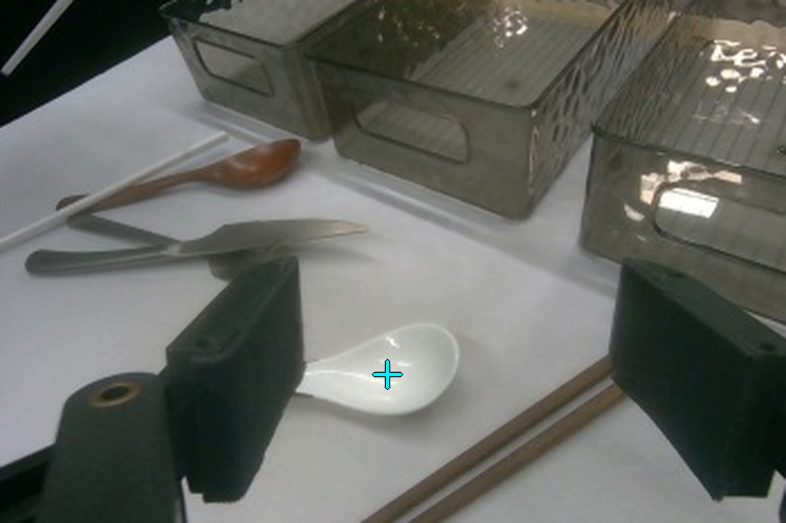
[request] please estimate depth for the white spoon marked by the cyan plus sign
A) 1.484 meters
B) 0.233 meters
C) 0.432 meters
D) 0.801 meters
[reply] B
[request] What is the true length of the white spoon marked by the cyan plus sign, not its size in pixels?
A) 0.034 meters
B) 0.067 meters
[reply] B
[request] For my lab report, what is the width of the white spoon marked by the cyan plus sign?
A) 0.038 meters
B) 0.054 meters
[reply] A
